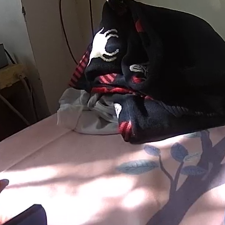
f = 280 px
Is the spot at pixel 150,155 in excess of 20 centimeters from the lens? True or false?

true

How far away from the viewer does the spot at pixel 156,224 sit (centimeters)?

21.9 centimeters

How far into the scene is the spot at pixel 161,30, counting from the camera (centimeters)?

39.1 centimeters

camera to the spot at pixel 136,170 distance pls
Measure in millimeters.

292 millimeters

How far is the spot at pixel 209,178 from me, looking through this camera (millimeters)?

258 millimeters

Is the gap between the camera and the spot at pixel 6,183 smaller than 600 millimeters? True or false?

true

